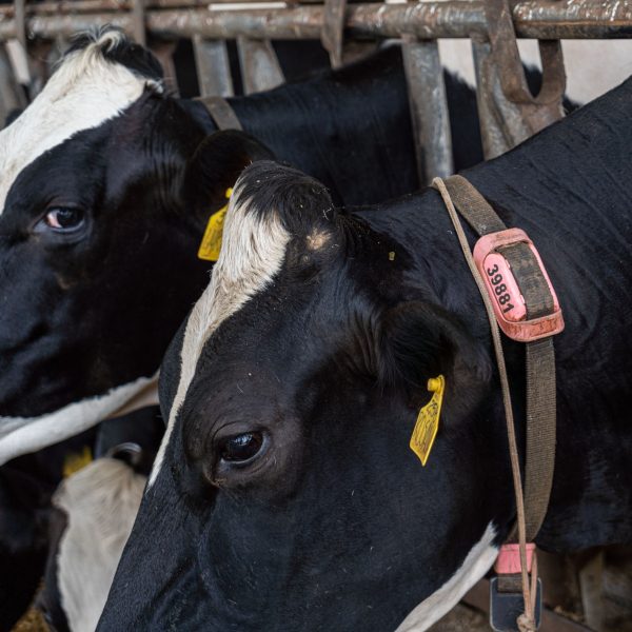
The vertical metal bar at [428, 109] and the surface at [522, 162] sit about 0.5 m from each other.
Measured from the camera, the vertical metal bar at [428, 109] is 1.8 m away.
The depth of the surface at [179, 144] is 1.6 m.
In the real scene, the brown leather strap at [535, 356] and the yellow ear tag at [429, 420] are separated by 0.1 m, point to point.
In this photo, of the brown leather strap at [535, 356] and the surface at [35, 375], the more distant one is the surface at [35, 375].
